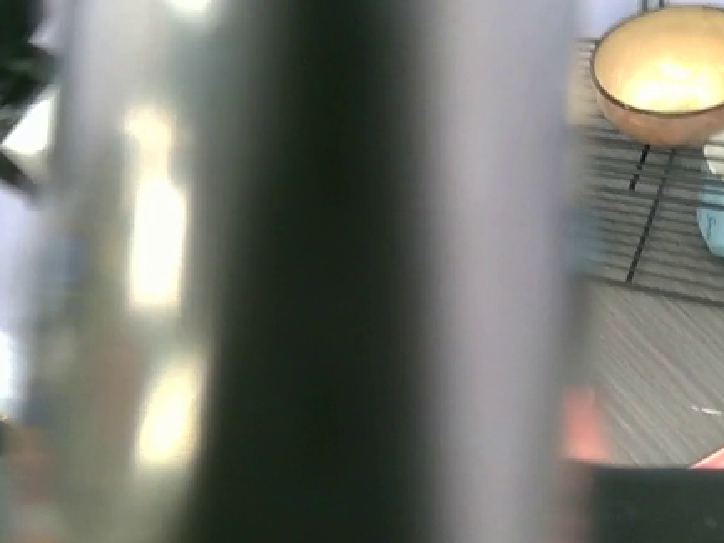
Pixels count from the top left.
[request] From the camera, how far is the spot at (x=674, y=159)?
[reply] That's 0.697 m.
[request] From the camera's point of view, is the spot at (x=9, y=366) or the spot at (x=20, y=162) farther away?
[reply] That's the spot at (x=9, y=366).
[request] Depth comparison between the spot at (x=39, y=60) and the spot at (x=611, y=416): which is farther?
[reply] It would be the spot at (x=611, y=416).
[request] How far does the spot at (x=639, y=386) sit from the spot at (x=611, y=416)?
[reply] Roughly 0.038 m.
